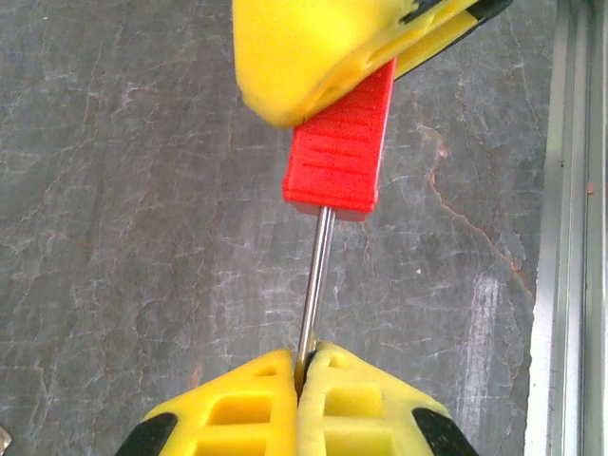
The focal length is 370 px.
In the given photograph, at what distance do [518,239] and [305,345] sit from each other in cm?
22.6

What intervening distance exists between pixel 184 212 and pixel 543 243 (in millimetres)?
248

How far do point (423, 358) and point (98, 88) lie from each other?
1.055ft

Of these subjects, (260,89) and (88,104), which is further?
(88,104)

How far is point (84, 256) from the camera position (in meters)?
0.251

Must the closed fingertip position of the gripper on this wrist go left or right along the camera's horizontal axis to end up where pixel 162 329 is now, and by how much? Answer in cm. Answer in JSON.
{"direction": "left", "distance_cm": 8.6}

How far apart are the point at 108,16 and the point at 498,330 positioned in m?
0.411

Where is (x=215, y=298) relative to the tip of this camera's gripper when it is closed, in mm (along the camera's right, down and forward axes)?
(-55, 10, 146)

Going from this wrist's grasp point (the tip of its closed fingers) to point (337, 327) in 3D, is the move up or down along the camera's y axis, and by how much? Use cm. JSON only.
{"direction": "down", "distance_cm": 2.6}

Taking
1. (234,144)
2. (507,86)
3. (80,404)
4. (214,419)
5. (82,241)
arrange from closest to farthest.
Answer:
(214,419), (80,404), (82,241), (234,144), (507,86)

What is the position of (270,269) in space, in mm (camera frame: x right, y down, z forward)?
(-19, 27, 247)

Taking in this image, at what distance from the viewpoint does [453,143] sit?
11.18 inches

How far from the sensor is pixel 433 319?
0.234m

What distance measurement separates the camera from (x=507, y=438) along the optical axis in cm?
20.8

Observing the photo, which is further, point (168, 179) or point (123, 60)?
point (123, 60)

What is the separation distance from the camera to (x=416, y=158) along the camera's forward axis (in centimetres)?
27.9

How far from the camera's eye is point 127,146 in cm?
28.5

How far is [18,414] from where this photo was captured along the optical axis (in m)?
0.214

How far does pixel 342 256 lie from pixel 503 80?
0.209m

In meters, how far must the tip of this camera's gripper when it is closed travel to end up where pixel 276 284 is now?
0.150

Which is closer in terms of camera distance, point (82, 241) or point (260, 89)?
point (260, 89)

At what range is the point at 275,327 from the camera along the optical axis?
0.232 metres

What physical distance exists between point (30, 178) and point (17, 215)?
0.030 meters

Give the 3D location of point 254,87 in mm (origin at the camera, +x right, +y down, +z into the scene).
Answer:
(-9, -29, 78)

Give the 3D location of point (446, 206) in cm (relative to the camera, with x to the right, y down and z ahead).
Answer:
(10.4, -1.6, 26.4)

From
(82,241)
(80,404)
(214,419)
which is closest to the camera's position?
(214,419)

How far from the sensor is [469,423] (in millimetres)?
211
